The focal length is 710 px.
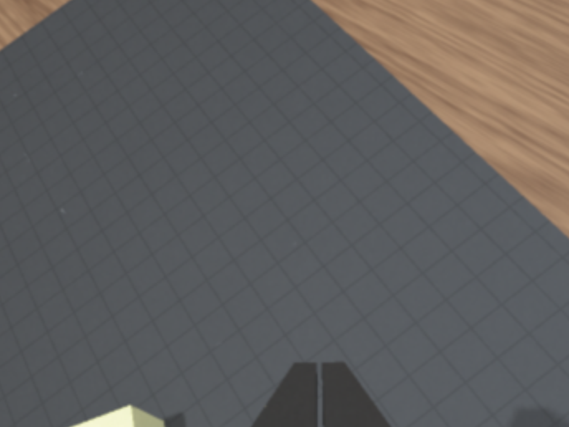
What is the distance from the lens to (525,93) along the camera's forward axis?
0.851 feet

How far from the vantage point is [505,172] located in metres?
0.247

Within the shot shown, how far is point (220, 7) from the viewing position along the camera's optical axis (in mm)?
328

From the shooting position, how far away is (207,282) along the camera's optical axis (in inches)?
10.28

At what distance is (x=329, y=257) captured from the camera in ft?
0.821

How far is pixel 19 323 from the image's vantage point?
0.279 meters

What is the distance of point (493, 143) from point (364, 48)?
2.81 inches

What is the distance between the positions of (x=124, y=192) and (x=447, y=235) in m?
0.133

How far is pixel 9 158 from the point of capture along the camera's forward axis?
0.325 m

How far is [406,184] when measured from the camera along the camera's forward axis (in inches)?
10.01

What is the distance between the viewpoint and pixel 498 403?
210 mm

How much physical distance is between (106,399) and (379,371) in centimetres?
9.7

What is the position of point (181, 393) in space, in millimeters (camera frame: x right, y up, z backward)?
(-35, -61, -244)

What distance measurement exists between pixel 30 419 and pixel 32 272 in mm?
60

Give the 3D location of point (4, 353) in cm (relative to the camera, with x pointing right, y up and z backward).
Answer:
(-10.7, -5.3, -27.5)

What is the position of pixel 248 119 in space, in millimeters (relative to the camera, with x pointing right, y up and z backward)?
(-14, 38, -291)
